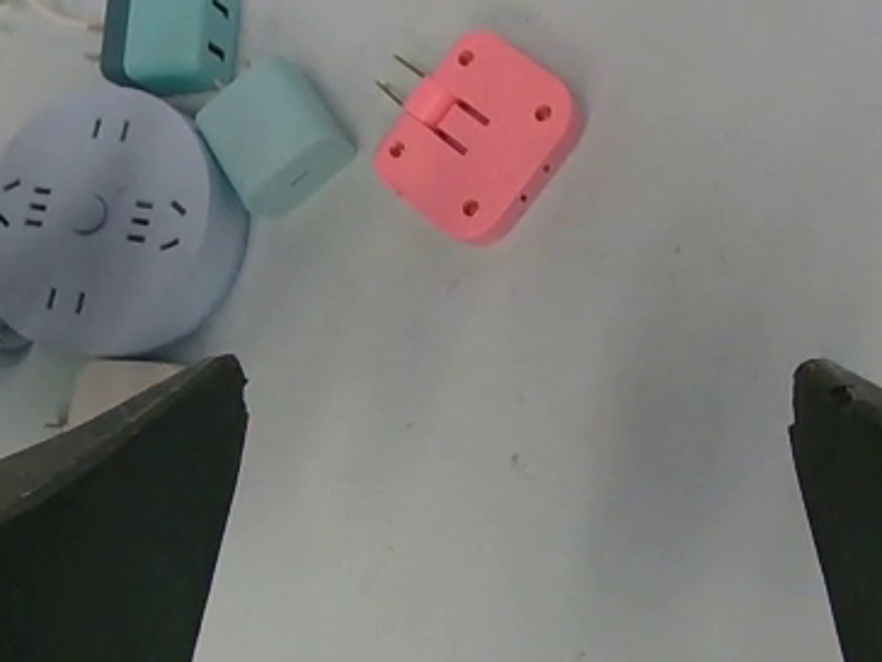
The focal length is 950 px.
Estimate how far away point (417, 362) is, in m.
0.330
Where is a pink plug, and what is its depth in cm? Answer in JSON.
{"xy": [476, 132], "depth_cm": 32.1}
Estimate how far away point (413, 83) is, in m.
0.349
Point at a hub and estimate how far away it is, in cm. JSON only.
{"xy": [112, 221], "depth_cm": 34.2}
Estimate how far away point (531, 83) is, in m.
0.317
